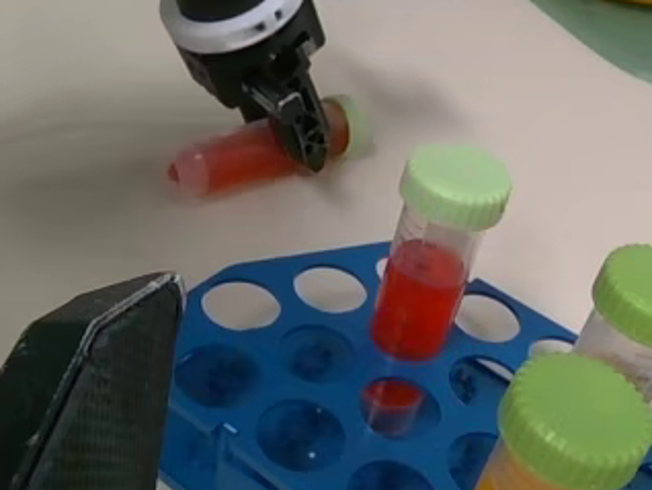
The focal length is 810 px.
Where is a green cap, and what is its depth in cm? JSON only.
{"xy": [575, 425], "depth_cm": 18.1}
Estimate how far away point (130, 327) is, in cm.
8.3
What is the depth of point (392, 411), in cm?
27.2
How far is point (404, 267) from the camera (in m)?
0.271
